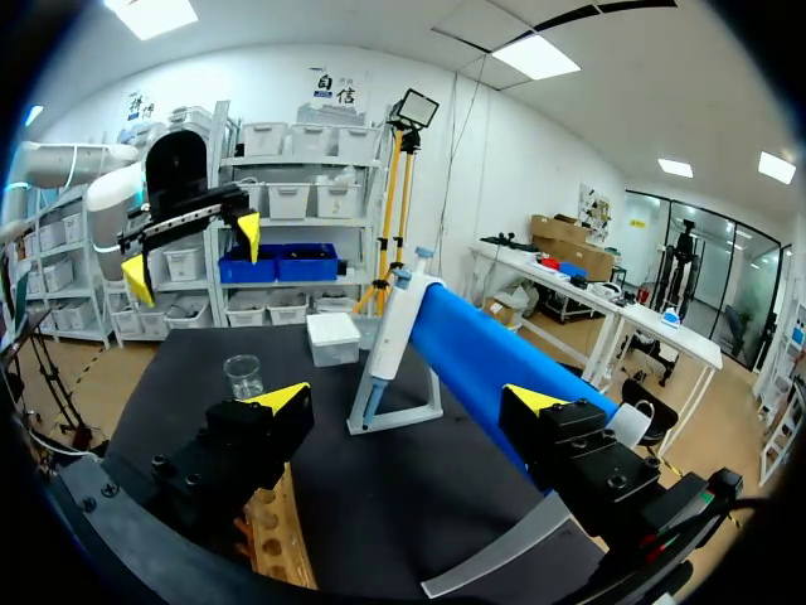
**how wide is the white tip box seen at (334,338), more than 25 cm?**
No.

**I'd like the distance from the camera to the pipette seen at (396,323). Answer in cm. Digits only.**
27

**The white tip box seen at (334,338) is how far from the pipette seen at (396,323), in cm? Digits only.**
31

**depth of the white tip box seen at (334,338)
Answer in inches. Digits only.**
21

